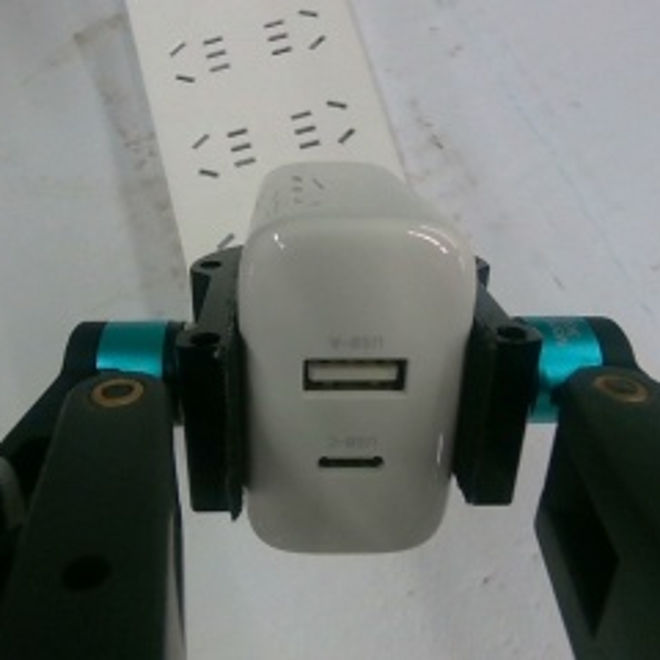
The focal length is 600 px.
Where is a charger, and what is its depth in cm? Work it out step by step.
Location: (356, 281)
Opposite edges: (246, 357), (463, 357)
Apparent span = 463 - 246 = 217 px
Physical span ~ 3.3 cm
Distance from the camera = focal length * physical span / apparent span = 600 * 3.3 / 217 = 9.1 cm
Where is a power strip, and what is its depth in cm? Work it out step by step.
Location: (262, 97)
Opposite edges: (158, 131), (372, 81)
Apparent span = sqrt((372 - 158)**2 + (131 - 81)**2) = 220 px
Physical span ~ 8.5 cm
Distance from the camera = focal length * physical span / apparent span = 600 * 8.5 / 220 = 23.2 cm
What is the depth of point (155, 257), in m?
0.25
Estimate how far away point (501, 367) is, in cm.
8.5
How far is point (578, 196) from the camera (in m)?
0.24
